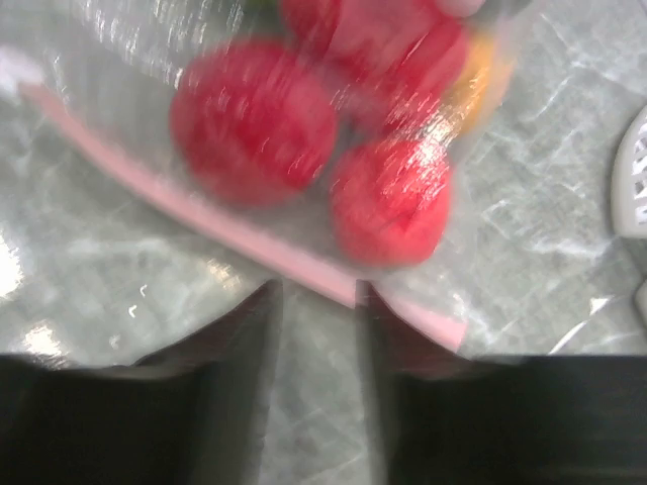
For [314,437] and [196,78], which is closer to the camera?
[196,78]

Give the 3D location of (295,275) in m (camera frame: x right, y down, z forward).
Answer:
(-0.020, 0.020, 0.223)

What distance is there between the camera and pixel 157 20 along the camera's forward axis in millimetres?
226

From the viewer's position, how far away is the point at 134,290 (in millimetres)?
193

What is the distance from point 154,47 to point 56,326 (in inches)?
6.16

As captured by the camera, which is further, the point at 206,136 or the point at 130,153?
the point at 130,153

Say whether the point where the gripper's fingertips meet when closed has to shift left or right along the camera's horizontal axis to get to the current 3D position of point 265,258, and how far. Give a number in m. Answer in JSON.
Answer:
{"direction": "left", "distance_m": 0.031}

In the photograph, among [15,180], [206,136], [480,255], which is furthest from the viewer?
[480,255]

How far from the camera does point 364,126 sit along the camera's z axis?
0.193 metres

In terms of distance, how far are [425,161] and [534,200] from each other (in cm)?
16.0

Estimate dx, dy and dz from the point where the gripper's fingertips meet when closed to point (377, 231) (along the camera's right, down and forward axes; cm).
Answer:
(2.7, -2.2, 3.7)

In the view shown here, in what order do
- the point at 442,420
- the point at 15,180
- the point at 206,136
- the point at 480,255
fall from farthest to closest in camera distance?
the point at 480,255
the point at 15,180
the point at 206,136
the point at 442,420

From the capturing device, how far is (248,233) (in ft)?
0.713

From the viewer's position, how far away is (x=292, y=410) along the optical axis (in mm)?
208

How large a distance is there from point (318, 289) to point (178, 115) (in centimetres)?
11.4

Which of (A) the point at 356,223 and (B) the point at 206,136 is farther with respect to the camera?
(A) the point at 356,223

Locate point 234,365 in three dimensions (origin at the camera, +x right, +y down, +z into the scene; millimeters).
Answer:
(-20, 26, 82)

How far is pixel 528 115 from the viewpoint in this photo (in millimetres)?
324

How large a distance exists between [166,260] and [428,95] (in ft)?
0.502

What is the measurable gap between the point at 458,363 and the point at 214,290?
0.512 feet

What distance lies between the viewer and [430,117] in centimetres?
19.4

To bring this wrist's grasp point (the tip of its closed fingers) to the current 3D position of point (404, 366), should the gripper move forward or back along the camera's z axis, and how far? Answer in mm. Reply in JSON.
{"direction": "back", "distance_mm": 78}

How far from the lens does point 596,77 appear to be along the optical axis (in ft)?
1.218

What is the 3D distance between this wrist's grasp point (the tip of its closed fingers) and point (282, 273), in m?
0.075

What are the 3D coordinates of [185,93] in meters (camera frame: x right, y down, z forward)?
(-0.061, -0.061, 0.164)

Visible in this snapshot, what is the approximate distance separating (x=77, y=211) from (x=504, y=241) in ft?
0.874

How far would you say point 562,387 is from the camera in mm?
32
